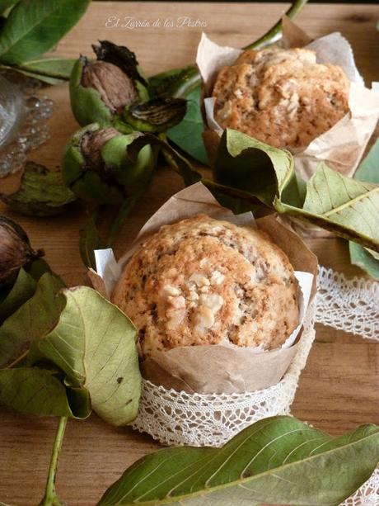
Q: What's the grasp width for the brown parchment paper wrapper at [212, 357]? A rough figure will do.
A: Approx. 87 mm.
Q: please estimate depth for the brown parchment paper wrapper at [212, 357]
A rough figure will do.
A: Approx. 491 mm.
Q: How long does the cracked muffin crust at [209, 287] measure from end to end? A rough figure will do.
A: Approx. 75 mm.
Q: What's the depth to the green leaf at [96, 352]? A rough figure will do.
A: Approx. 482 mm.
Q: Report the depth value at the cracked muffin crust at [209, 287]. A rough figure will do.
A: Approx. 509 mm.
